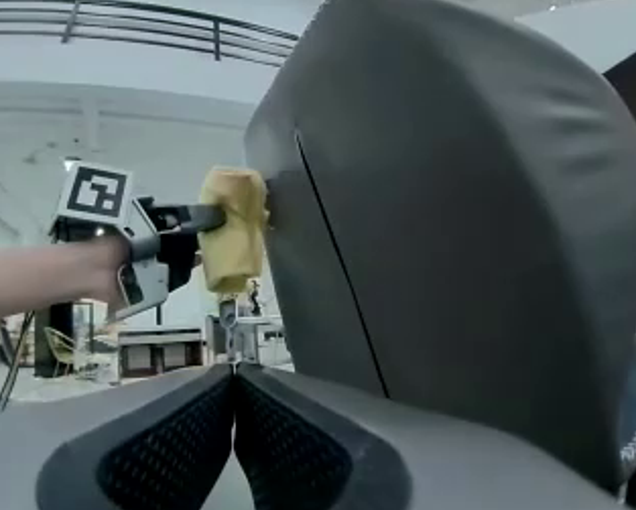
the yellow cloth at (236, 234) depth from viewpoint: 0.38 metres
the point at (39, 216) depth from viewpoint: 4.57 metres
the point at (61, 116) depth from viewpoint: 2.22 metres
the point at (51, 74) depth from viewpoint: 1.55 metres
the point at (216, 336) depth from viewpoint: 4.98 metres
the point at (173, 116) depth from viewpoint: 2.73 metres
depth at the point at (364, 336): 0.29 metres
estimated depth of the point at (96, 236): 0.25 metres
